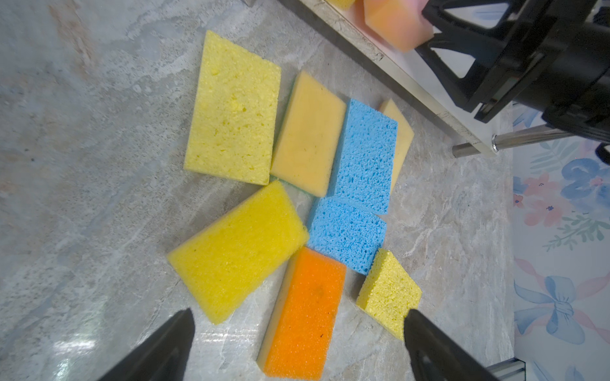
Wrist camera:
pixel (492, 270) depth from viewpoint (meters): 0.528
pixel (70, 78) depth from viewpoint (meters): 0.157
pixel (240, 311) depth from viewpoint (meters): 0.207
